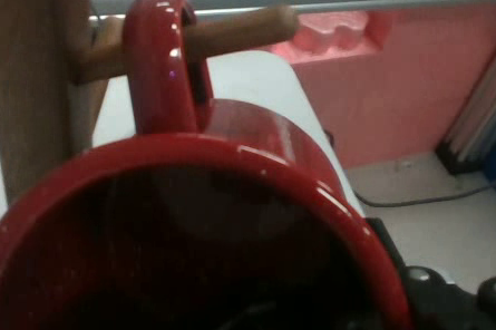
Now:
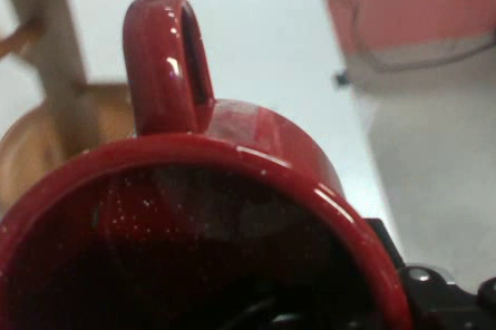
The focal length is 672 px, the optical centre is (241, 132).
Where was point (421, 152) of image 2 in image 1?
hidden
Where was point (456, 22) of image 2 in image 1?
[398, 143]
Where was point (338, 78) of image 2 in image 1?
hidden
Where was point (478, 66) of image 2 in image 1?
[424, 186]
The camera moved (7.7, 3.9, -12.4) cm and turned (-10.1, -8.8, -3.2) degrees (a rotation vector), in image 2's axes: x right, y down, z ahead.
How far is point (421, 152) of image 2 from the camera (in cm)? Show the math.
Match in image 1: hidden, so can't triangulate
Estimated depth ≈ 127.2 cm
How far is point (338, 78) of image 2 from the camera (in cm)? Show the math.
Match in image 1: hidden, so can't triangulate
Estimated depth ≈ 62.2 cm
